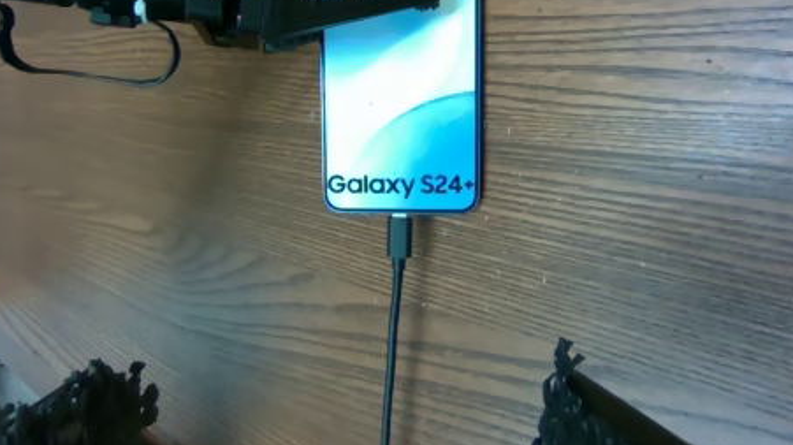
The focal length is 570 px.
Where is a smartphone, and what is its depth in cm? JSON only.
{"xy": [403, 58], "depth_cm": 27.9}
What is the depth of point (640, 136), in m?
0.23
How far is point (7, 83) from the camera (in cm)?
68.6
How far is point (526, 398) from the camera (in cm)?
27.0
